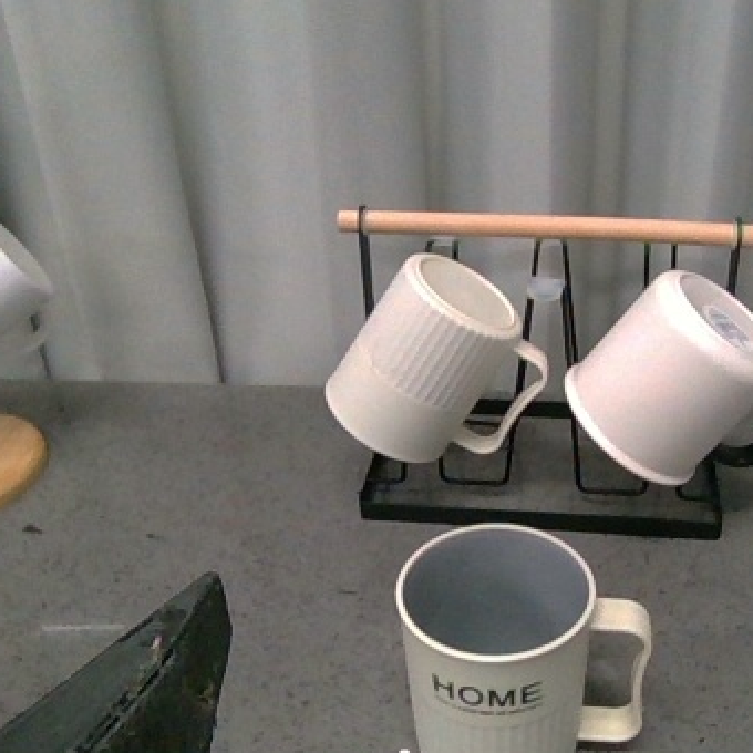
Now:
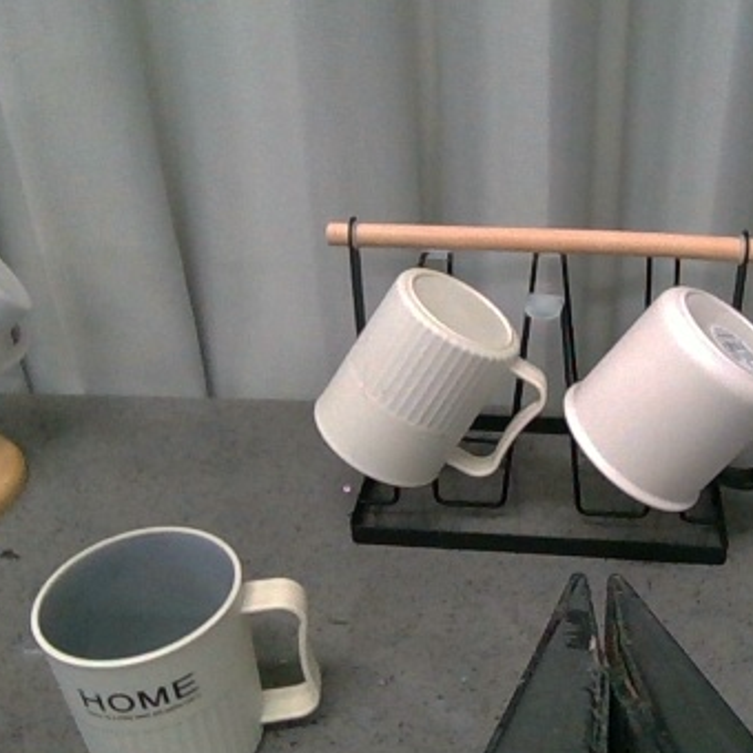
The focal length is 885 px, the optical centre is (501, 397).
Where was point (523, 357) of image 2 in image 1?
[526, 338]
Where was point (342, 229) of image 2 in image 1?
[352, 216]
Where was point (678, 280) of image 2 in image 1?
[675, 265]
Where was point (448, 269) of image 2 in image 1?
[454, 254]
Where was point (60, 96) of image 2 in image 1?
[82, 90]
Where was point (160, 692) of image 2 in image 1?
hidden
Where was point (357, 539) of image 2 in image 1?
[366, 515]
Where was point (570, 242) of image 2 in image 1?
[571, 228]
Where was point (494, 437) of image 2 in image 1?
[497, 420]
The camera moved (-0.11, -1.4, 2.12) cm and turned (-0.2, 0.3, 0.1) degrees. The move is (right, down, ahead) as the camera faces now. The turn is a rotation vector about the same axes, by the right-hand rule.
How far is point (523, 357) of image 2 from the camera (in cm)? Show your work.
Match in image 1: (526, 338)
Lens distortion: small
Without the rotation = (526, 338) rotated by (0.2, -0.3, -0.1) degrees = (521, 335)
Disparity in y = 335 - 357 = -22 px
Pixels from centre = 335 - 397 = -62 px
Depth = (focal length × move down - pixels from centre × move ahead) / disparity = (885 × (-1.4) - (-62) × 2.12) / (-22) = (-1239 - (-131.44)) / (-22) = -1107.56 / (-22) = 50.3 cm
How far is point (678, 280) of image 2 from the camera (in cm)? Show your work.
Match in image 1: (675, 265)
Lens distortion: small
Without the rotation = (675, 265) rotated by (0.2, -0.3, -0.1) degrees = (670, 262)
Disparity in y = 262 - 280 = -18 px
Pixels from centre = 262 - 397 = -135 px
Depth = (focal length × move down - pixels from centre × move ahead) / disparity = (885 × (-1.4) - (-135) × 2.12) / (-18) = (-1239 - (-286.2)) / (-18) = -952.8 / (-18) = 52.9 cm
